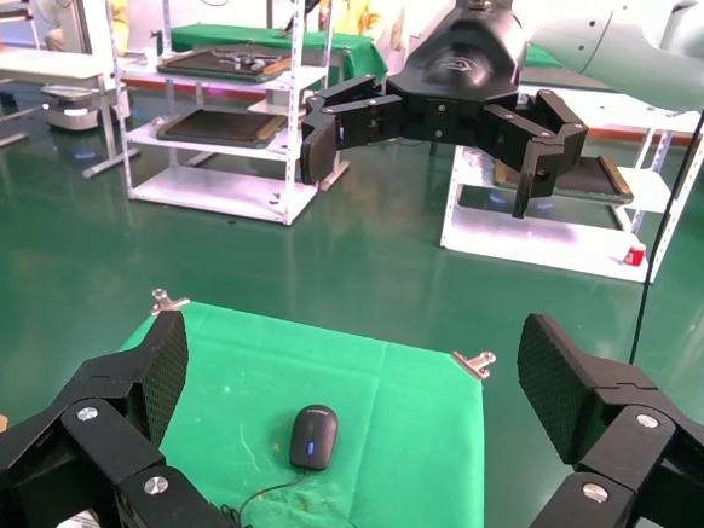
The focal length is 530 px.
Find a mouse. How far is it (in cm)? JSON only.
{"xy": [312, 436], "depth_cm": 68.8}
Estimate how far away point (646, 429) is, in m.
0.101
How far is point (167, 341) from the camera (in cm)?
14.1
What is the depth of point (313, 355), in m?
0.873
